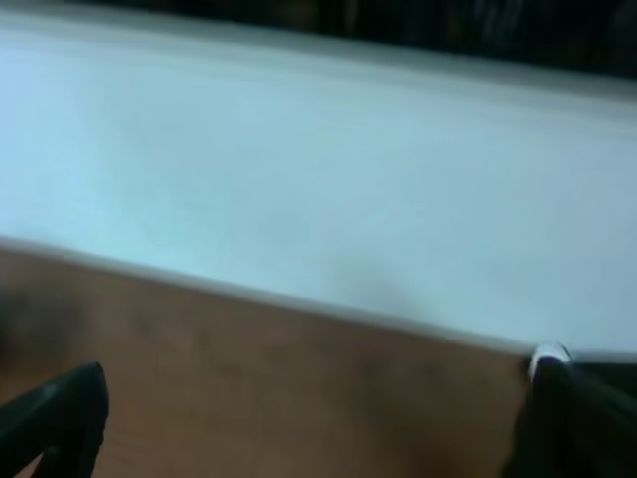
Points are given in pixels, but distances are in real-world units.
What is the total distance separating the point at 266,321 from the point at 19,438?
24.20 inches

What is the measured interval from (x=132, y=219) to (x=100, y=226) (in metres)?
0.07

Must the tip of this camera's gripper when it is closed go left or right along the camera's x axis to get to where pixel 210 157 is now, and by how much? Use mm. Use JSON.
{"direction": "left", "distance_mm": 140}

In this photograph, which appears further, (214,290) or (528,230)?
(214,290)

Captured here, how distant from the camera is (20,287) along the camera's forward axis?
686mm

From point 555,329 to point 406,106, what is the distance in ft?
1.29

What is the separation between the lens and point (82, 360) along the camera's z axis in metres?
0.59

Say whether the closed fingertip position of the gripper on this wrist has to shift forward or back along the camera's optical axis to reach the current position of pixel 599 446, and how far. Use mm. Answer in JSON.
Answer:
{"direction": "back", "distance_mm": 19}

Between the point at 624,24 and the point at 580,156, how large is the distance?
0.16 meters

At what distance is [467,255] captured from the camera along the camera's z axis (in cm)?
57.1

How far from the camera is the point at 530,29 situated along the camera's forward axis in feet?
1.64

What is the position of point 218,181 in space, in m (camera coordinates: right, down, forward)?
(-0.134, -0.078, 0.577)

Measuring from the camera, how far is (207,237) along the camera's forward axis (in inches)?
25.14

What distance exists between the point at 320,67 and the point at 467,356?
0.47 meters

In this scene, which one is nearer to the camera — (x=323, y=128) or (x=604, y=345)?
(x=323, y=128)

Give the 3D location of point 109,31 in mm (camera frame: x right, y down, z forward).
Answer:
(-243, -241, 493)

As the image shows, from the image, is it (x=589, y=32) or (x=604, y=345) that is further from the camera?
(x=604, y=345)

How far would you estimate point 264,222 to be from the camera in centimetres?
60.2

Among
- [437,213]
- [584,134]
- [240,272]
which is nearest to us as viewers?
[584,134]

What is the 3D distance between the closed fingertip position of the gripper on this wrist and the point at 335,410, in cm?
50.7

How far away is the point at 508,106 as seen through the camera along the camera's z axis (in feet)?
1.50

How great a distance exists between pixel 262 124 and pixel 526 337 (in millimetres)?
485

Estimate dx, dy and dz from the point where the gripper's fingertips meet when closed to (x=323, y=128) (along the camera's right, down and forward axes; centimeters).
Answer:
(0.6, -16.5, 41.1)

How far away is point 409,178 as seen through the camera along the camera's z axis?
522 millimetres

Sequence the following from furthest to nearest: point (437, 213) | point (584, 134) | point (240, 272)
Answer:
point (240, 272)
point (437, 213)
point (584, 134)

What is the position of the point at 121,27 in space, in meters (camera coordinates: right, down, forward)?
(-0.229, -0.246, 0.493)

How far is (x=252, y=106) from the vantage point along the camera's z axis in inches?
20.00
